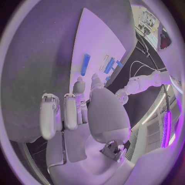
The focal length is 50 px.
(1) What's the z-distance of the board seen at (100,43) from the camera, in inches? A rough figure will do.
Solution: 5 in.
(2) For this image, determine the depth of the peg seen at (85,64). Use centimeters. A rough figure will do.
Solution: 12 cm.
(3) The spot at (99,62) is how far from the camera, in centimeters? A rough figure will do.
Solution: 18 cm.
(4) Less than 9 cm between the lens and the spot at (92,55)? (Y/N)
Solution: N.
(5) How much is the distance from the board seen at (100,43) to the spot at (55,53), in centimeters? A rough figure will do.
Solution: 12 cm.
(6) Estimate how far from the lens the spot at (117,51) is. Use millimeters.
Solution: 205 mm.
